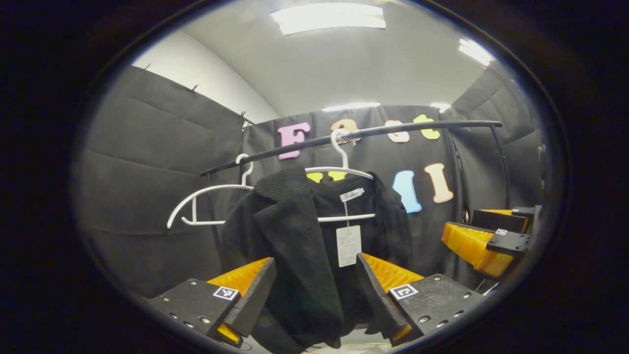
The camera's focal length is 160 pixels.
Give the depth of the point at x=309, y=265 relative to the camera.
0.167 m
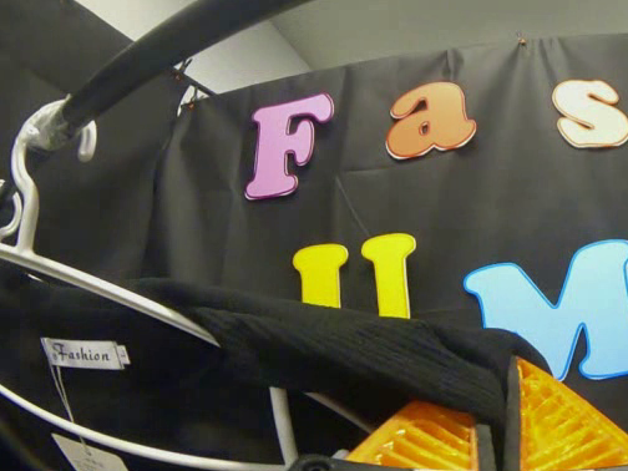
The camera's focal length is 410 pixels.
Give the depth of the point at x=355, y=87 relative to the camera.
1.098 m
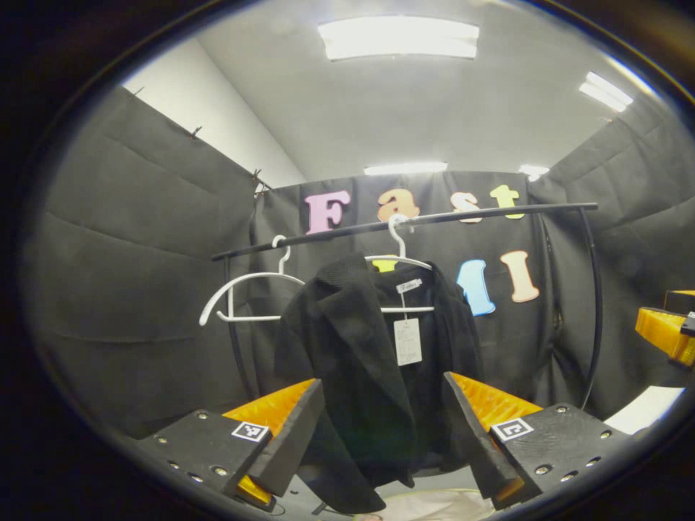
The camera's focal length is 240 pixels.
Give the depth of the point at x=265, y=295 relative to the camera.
1.194 m
